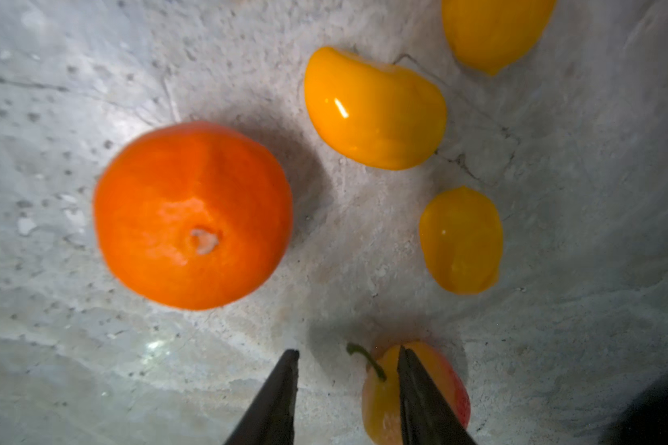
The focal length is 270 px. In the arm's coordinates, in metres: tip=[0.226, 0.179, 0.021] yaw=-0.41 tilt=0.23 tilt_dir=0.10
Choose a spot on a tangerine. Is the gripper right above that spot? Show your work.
Tangerine: pixel (195, 198)
Spot straight below the gripper: (335, 326)
Gap right in the picture: about -0.034 m
Gap up in the picture: about 0.064 m
Picture right, in the arm's axes = (cos(yaw), sin(yaw)) = (cos(-0.41), sin(-0.41)) = (0.917, -0.399)
Picture up, in the arm's axes = (-sin(yaw), cos(yaw)) = (0.399, 0.917)
Move = gap right * picture right + gap up * picture up = -0.034 * (0.917, -0.399) + 0.064 * (0.399, 0.917) = (-0.006, 0.072) m
New position = tip + move = (0.226, 0.179) + (-0.006, 0.072) = (0.220, 0.251) m
Distance to move = sqrt((-0.006)^2 + 0.072^2) = 0.072 m
Lined up (within 0.02 m)? 0.072 >= 0.02, so no
